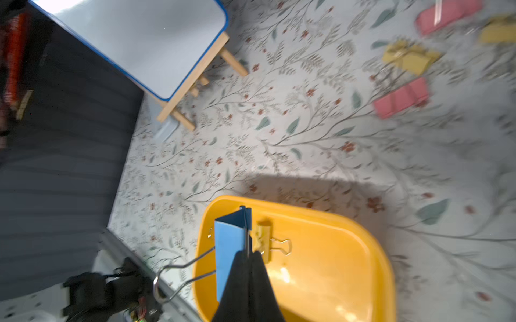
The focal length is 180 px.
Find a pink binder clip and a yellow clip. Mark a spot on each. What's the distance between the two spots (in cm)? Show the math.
Pink binder clip: at (411, 94), depth ≈ 21.4 cm
Yellow clip: at (412, 58), depth ≈ 21.8 cm
Offset across the image ≈ 4.2 cm
Depth offset = 21.8 - 21.4 = 0.4 cm
Distance = √(offset across the image² + depth offset²) = √(4.2² + 0.4²) = 4.2 cm
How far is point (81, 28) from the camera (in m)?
0.295
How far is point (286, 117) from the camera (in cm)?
31.8
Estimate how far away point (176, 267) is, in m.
0.395
